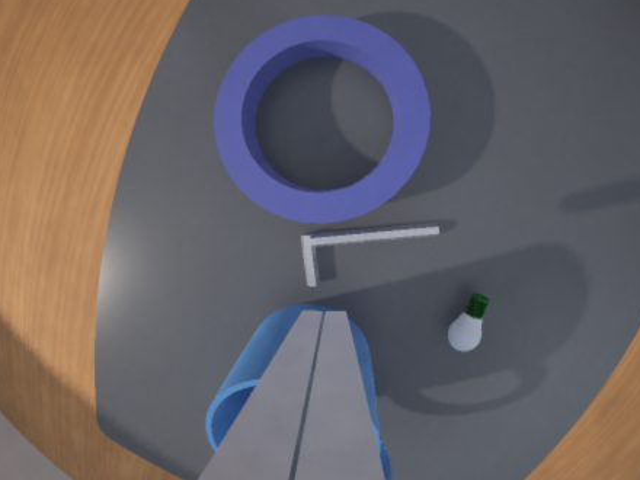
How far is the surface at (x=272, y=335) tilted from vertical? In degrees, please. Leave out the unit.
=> 2
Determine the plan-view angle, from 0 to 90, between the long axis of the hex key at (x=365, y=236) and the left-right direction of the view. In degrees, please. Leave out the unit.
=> 7
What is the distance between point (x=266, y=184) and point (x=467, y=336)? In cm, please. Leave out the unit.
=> 13.6
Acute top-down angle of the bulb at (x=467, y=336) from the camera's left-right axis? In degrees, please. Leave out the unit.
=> 75
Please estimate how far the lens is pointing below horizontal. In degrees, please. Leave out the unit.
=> 77
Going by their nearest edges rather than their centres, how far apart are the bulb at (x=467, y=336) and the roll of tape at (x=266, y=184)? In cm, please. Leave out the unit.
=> 7.5
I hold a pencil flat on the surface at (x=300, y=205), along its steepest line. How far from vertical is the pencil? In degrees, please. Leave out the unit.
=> 90
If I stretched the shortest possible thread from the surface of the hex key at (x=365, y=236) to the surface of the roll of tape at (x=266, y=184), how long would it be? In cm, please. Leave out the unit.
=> 0.8
